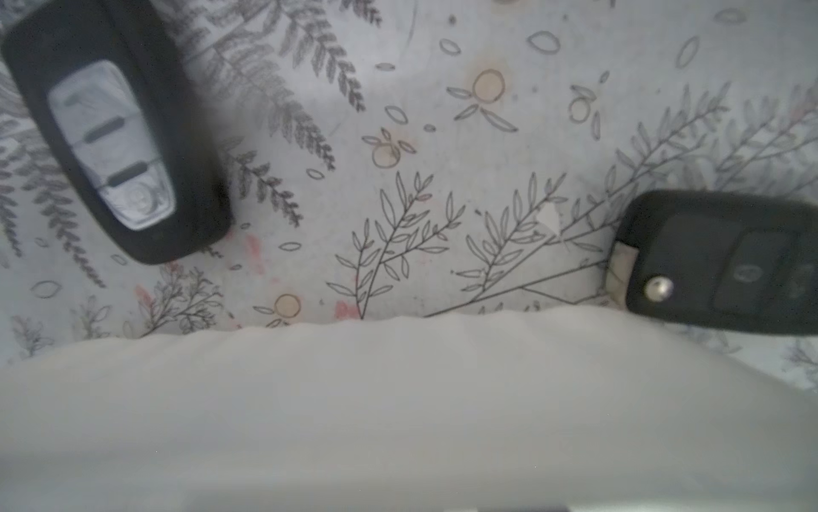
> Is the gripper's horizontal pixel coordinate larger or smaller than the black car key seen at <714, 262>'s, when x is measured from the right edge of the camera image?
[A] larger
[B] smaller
[A]
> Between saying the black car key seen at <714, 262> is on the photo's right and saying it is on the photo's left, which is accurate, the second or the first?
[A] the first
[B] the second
[A]
